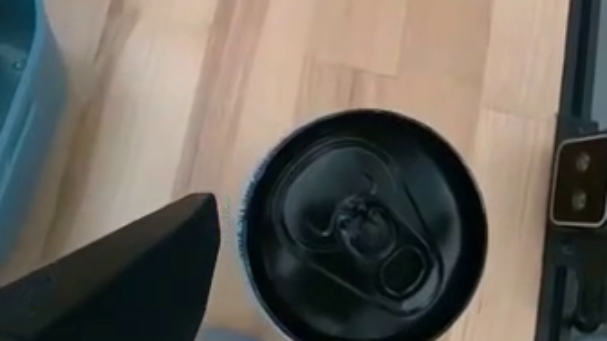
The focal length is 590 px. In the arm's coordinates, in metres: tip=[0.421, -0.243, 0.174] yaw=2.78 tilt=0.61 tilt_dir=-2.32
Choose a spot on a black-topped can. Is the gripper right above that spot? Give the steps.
Black-topped can: pixel (364, 213)
Going straight down, the gripper lands at: (399, 223)
Offset right in the image ≈ -0.008 m
Offset up in the image ≈ 0.002 m
Image right, in the arm's axes = (cos(yaw), sin(yaw)) = (cos(2.78), sin(2.78)) = (-0.935, 0.354)
Image up, in the arm's axes = (-sin(yaw), cos(yaw)) = (-0.354, -0.935)
Move = offset right × image right + offset up × image up = -0.008 × (-0.935, 0.354) + 0.002 × (-0.354, -0.935) = (0.007, -0.005) m
New position = tip + move = (0.421, -0.243) + (0.007, -0.005) = (0.428, -0.248) m
Distance to move = √(0.007² + (-0.005)²) = 0.009 m
Lined up (within 0.02 m)? 0.009 < 0.02, so yes
